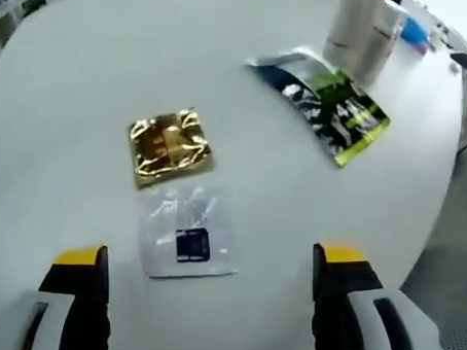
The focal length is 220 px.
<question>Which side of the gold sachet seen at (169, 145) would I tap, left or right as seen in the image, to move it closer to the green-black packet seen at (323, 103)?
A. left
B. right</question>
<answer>A</answer>
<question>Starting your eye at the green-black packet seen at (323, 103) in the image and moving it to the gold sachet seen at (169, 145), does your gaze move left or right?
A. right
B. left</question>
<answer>B</answer>
